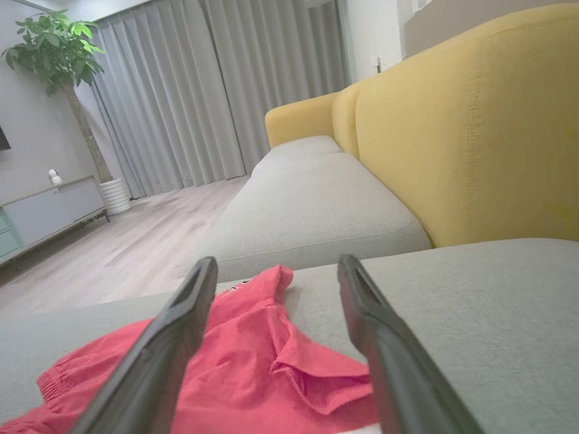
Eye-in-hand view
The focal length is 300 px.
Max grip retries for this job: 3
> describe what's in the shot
Two dark gripper fingers point at a crumpled red garment on a grey sofa seat with a yellow back, with grey curtains, a potted plant and a low cabinet in the background.
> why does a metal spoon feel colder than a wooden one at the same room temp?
Metal conducts heat away from your hand faster than wood does.
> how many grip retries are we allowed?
Up to 3 grip retries are allowed.
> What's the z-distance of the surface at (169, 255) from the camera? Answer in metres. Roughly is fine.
1.7
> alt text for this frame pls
A gripper above a red piece of clothing on a grey and yellow sofa.
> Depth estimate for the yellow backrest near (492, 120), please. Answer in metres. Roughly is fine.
0.5
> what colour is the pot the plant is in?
White
